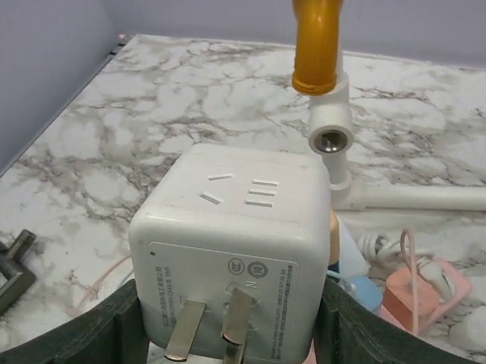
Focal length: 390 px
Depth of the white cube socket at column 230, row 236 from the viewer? approximately 10.2 centimetres
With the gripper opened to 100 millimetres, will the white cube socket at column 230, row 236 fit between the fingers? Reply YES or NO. YES
